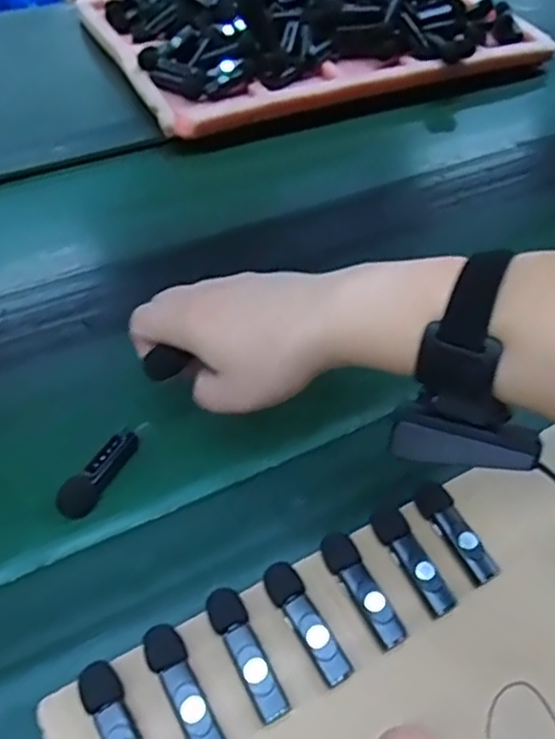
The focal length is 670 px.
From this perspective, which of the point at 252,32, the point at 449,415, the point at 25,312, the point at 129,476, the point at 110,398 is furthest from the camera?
the point at 252,32

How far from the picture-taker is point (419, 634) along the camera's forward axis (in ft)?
1.151

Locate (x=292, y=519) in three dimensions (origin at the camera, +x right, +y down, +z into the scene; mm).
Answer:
(9, 87, 389)

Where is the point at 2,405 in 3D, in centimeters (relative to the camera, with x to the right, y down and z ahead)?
(-18.8, 2.5, 46.1)

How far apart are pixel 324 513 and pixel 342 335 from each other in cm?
12.2

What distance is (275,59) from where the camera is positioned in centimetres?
75.3

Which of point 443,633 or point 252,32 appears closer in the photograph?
point 443,633

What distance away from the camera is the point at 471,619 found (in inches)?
14.09

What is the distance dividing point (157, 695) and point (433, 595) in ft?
0.486

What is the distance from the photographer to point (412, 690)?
33.4cm

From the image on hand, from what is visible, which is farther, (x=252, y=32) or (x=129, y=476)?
(x=252, y=32)

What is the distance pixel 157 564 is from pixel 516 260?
245mm

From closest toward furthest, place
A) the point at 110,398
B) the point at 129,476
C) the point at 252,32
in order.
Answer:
the point at 129,476 → the point at 110,398 → the point at 252,32

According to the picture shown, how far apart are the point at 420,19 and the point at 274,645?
73.4 cm

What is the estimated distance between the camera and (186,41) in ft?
2.459

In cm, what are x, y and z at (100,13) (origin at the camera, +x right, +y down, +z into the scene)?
(-21.5, -43.2, 82.9)

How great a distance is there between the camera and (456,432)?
0.321 metres

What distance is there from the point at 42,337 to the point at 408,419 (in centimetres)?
29.7

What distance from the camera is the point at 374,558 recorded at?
37.5cm

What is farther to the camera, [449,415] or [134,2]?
[134,2]

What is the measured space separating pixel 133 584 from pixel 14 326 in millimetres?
236

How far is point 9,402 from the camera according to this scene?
1.518 ft

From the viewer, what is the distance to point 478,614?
36.0 centimetres
